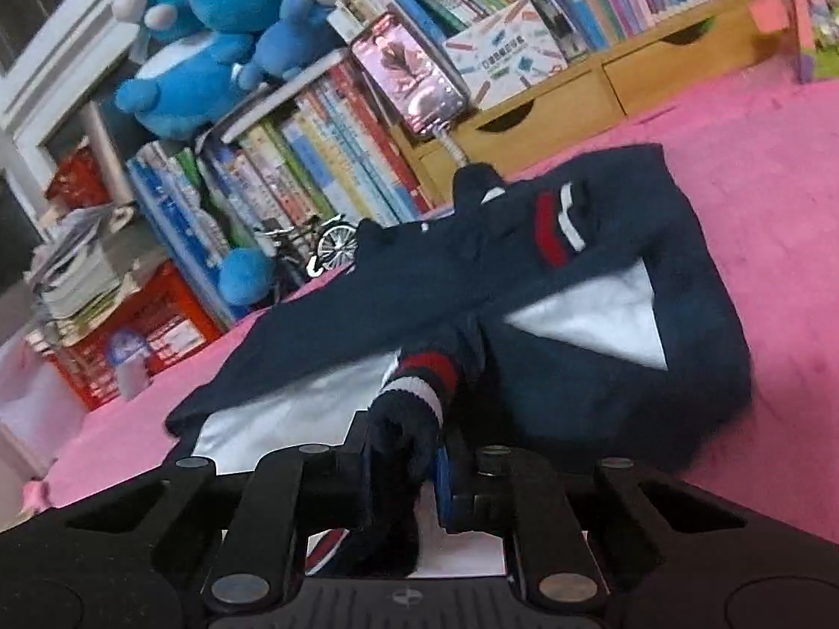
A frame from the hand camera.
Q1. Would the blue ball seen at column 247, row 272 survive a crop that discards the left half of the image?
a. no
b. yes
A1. a

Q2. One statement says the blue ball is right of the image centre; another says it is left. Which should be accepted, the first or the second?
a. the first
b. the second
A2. b

